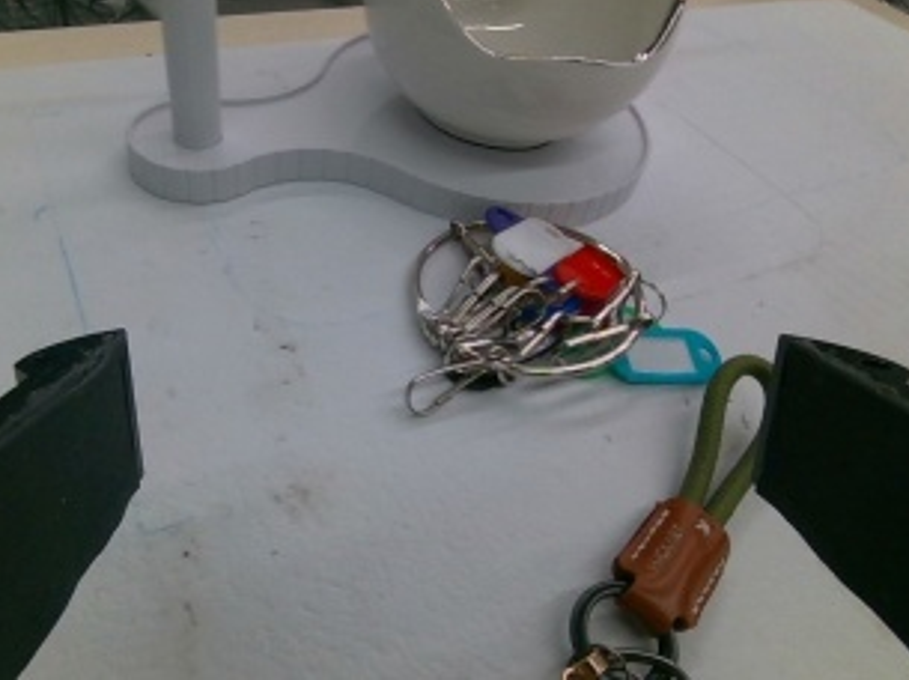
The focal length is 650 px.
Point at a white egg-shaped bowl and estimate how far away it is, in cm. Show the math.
Pixel: (502, 73)
Edge pixels: (379, 56), (666, 56)
Apparent size = 666 − 379 = 287 px
Real size ≈ 11.6 cm
Distance from the camera = focal length × real size ÷ apparent size = 650 × 11.6 ÷ 287 = 26.3 cm
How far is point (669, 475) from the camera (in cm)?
20.9
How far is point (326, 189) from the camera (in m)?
0.283
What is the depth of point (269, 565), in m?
0.172
